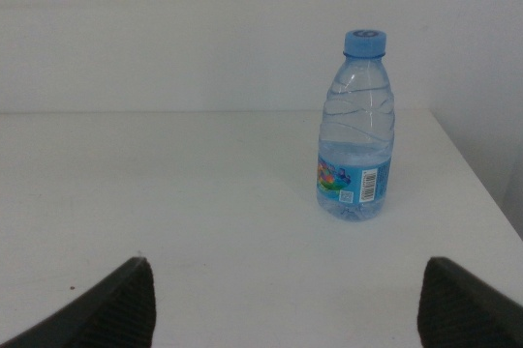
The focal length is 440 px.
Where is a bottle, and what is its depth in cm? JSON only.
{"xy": [355, 136], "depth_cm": 35.8}
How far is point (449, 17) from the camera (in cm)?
55.3
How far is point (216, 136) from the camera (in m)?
0.568
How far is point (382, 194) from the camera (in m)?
0.390
